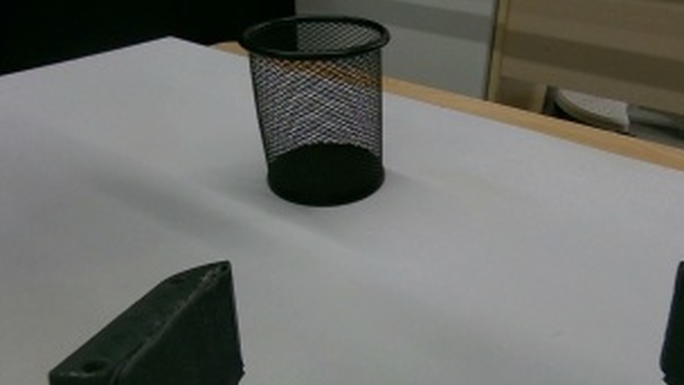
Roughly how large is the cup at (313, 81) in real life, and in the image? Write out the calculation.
Real size ~ 12.6 cm
Opposite edges: (313, 16), (313, 203)
Apparent size = 203 - 16 = 187 px
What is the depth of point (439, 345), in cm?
22.8
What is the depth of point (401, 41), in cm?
158.7
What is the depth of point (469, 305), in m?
0.250
